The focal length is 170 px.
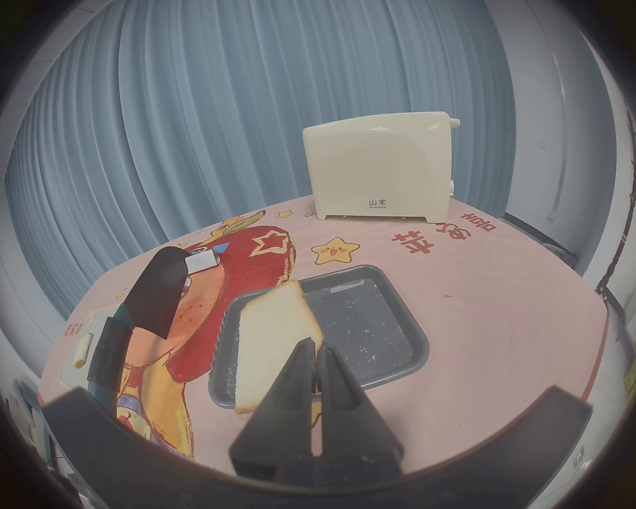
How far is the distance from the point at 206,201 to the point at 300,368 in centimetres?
105.2

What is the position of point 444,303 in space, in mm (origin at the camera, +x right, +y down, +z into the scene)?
(112, 43, 127)

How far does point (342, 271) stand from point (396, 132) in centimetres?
19.3

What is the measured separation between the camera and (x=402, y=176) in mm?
212

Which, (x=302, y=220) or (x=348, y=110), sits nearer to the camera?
(x=302, y=220)

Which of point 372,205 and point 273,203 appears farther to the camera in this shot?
point 273,203

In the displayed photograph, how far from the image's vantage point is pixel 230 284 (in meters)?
0.207

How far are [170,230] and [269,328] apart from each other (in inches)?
44.24

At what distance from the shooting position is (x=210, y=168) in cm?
74.5

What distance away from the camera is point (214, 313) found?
169mm

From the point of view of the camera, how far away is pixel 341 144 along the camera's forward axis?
8.59 inches

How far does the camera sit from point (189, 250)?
0.336 m

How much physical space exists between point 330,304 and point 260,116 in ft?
3.031

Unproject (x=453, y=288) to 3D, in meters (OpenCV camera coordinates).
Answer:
(0.129, 0.033, 0.136)

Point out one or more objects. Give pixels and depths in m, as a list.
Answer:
- bread slice [267,341]: 0.094 m

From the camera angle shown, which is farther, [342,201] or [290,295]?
[342,201]

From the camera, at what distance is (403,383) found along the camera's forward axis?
0.088 meters

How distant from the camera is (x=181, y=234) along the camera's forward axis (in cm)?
86.7
